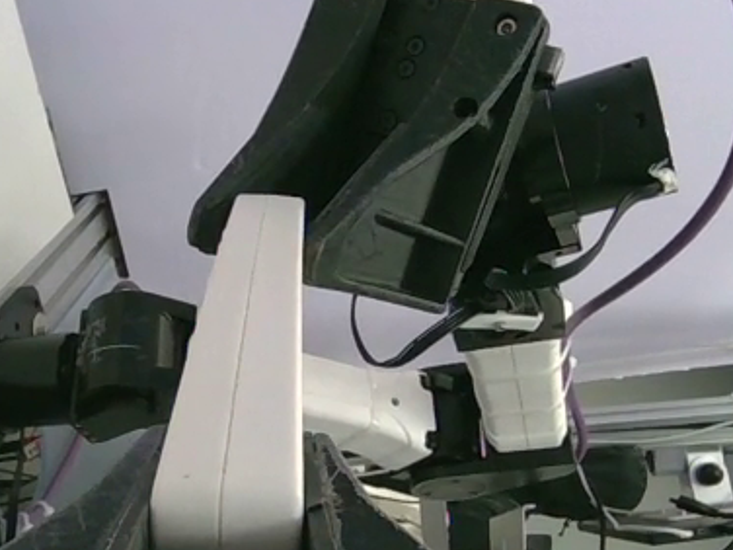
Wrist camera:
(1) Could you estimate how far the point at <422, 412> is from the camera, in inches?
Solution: 24.1 in
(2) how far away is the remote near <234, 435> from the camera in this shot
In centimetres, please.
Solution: 11.5 cm
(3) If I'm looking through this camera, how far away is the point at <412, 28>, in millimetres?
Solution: 293 mm
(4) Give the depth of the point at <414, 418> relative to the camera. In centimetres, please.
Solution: 60.6 cm
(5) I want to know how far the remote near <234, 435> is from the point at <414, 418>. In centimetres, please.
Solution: 50.0 cm
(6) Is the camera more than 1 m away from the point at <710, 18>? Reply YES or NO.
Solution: NO
